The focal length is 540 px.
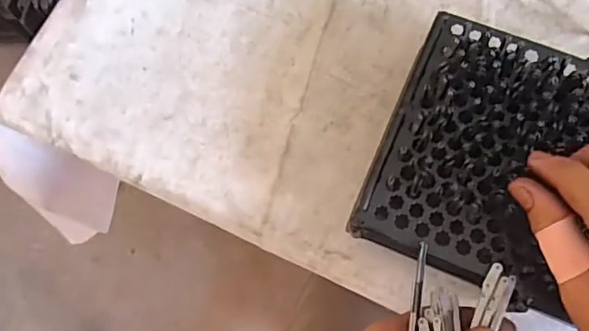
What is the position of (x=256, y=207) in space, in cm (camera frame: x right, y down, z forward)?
(-2.3, 2.7, 36.4)

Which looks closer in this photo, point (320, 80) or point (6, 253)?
point (320, 80)

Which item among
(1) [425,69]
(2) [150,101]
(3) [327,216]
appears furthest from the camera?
(2) [150,101]

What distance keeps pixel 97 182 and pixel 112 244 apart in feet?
1.637

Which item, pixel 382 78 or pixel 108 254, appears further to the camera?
pixel 108 254

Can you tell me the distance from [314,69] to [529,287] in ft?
0.666

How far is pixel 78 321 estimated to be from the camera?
98.4cm

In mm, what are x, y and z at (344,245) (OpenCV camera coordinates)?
(33, 51, 351)

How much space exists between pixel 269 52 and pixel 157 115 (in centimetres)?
9.1

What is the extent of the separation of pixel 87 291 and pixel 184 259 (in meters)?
0.172

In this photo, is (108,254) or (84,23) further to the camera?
(108,254)

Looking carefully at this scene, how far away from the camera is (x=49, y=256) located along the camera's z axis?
101.2 centimetres

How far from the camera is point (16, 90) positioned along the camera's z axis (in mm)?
409

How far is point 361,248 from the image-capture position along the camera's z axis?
347mm

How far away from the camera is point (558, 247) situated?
0.767ft

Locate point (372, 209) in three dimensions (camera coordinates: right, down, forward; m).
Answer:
(0.043, 0.024, 0.294)

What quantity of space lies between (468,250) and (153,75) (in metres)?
0.254

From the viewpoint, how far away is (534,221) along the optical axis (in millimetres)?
244

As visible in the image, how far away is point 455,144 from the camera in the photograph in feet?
0.971

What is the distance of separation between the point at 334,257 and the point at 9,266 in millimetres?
856

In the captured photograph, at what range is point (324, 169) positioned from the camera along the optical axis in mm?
367

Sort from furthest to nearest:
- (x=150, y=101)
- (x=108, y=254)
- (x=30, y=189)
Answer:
(x=108, y=254) > (x=30, y=189) > (x=150, y=101)

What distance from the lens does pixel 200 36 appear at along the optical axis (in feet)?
1.338
